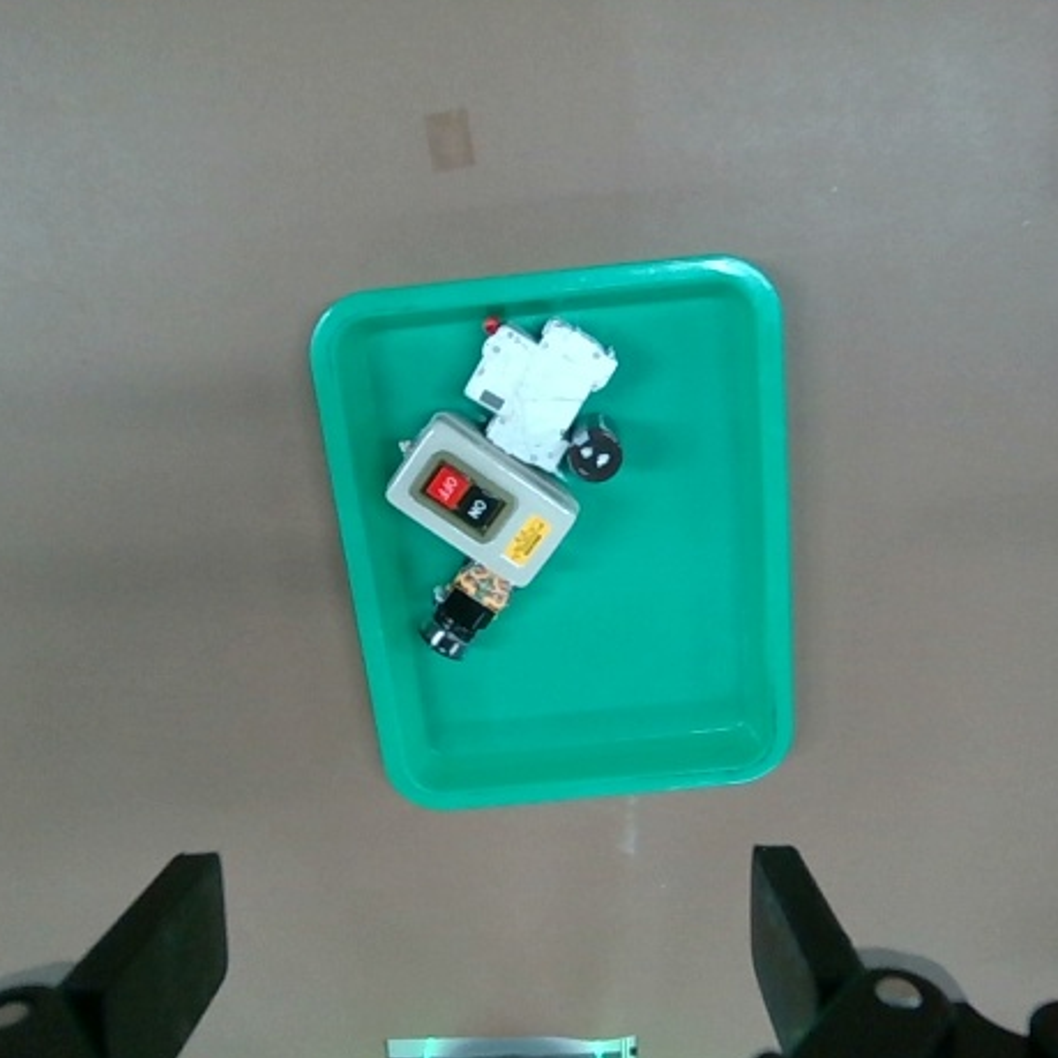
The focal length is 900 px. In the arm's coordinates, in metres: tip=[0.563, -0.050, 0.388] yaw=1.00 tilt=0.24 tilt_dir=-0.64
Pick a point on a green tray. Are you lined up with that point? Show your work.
Green tray: at (637, 669)
Where the gripper would land: (540, 437)
Gap right in the picture ≈ 0.060 m
Gap up in the picture ≈ -0.164 m
Picture right, in the arm's axes = (cos(yaw), sin(yaw)) = (cos(1.00), sin(1.00)) = (0.540, 0.841)
Picture up, in the arm's axes = (-sin(yaw), cos(yaw)) = (-0.841, 0.540)
Move = gap right × picture right + gap up × picture up = 0.060 × (0.540, 0.841) + (-0.164) × (-0.841, 0.540) = (0.170, -0.038) m
Goal = tip + move = (0.563, -0.050) + (0.170, -0.038) = (0.733, -0.088) m
Length of the move = √(0.170² + (-0.038)²) = 0.174 m
Lined up (within 0.02 m)? 0.174 ≥ 0.02, so no
